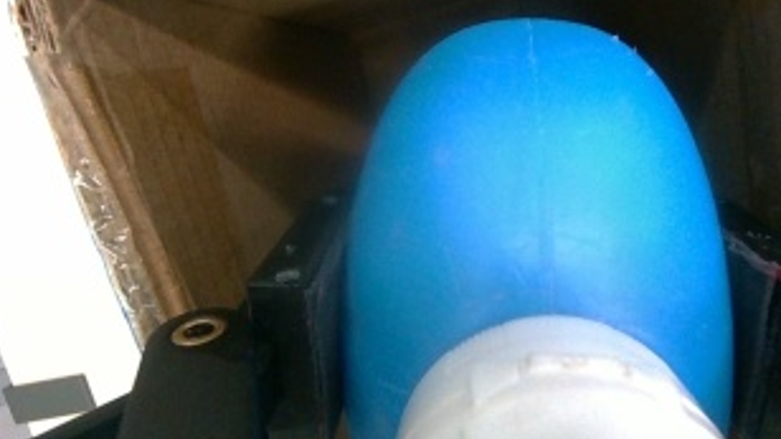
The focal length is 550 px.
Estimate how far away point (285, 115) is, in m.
0.13
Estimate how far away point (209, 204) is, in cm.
9.4
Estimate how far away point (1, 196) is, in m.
0.27
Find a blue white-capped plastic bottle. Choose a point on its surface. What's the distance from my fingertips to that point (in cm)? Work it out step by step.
Where the fingertips would meet: at (514, 221), depth: about 11.2 cm
Blue white-capped plastic bottle: at (536, 295), depth: about 6.9 cm
Ahead = object depth - fingertip depth = 6.9 - 11.2 = -4.3 cm
Right of the fingertips: about -0.1 cm
Down from the fingertips: about 0.7 cm
Distance = sqrt(ahead^2 + right^2 + down^2) = sqrt((-4.3)^2 + (-0.1)^2 + 0.7^2) = 4.4 cm
